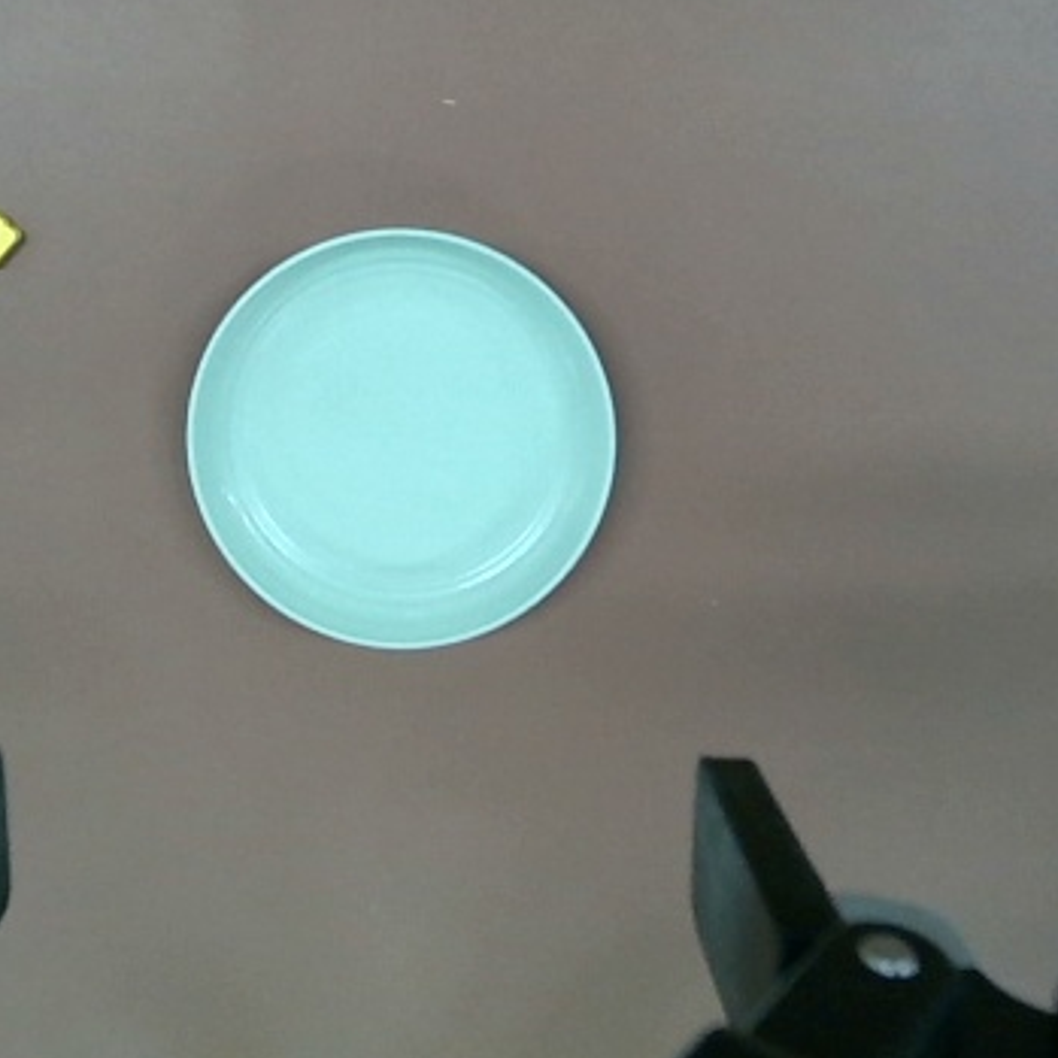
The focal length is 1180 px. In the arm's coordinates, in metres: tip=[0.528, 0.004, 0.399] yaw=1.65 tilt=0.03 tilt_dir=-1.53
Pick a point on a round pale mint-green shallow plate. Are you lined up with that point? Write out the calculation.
Round pale mint-green shallow plate: pixel (401, 410)
Spot straight below the gripper: (431, 385)
Offset right in the picture ≈ -0.015 m
Offset up in the picture ≈ -0.012 m
Picture right, in the arm's axes = (cos(yaw), sin(yaw)) = (cos(1.65), sin(1.65)) = (-0.079, 0.997)
Picture up, in the arm's axes = (-sin(yaw), cos(yaw)) = (-0.997, -0.079)
Move = offset right × picture right + offset up × picture up = -0.015 × (-0.079, 0.997) + (-0.012) × (-0.997, -0.079) = (0.013, -0.014) m
Target = tip + move = (0.528, 0.004) + (0.013, -0.014) = (0.541, -0.010) m
Length of the move = √(0.013² + (-0.014)²) = 0.019 m
Lined up (within 0.02 m)? 0.019 < 0.02, so yes
